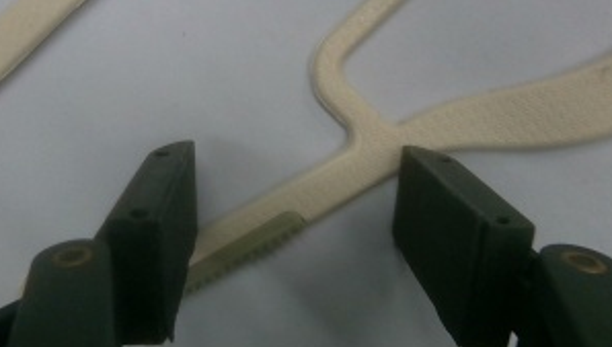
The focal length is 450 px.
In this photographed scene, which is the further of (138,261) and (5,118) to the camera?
(5,118)

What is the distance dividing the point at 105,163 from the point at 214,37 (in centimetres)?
3.5

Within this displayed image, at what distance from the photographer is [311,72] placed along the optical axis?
0.09 m

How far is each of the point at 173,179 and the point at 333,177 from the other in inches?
1.26

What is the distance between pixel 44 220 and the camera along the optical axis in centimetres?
8.8

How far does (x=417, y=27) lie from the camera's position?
0.298 ft

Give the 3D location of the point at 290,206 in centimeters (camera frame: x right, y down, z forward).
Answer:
(-0.3, 0.6, 9.1)

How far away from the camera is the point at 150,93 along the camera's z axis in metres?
0.09

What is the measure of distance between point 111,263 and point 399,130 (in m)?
0.06

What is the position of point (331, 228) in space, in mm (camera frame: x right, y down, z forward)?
(5, 11, 92)

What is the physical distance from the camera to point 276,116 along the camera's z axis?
0.307 feet

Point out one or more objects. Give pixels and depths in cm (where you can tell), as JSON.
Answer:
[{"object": "cream hanger", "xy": [356, 163]}, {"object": "white tabletop", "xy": [253, 31], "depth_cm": 9.3}]

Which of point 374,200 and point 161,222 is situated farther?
point 374,200

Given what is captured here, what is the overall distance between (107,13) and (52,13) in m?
0.01

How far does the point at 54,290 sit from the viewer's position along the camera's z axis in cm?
5.7

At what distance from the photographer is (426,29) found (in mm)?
91

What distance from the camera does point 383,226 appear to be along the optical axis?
0.304 feet
